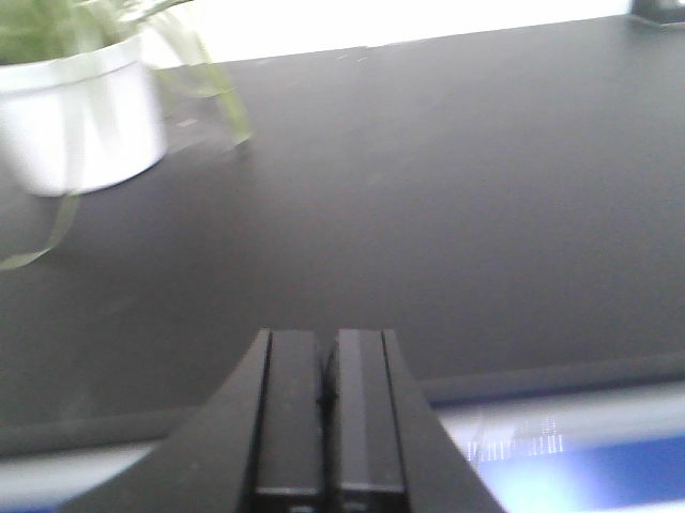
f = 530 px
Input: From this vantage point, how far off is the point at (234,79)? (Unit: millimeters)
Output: 802 millimeters
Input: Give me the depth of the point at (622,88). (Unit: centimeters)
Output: 59.2 centimeters
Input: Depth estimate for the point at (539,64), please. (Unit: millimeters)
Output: 686 millimeters
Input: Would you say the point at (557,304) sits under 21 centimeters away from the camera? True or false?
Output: False
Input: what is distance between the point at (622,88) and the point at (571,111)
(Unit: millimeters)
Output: 102 millimeters
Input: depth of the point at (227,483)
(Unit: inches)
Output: 2.7 inches
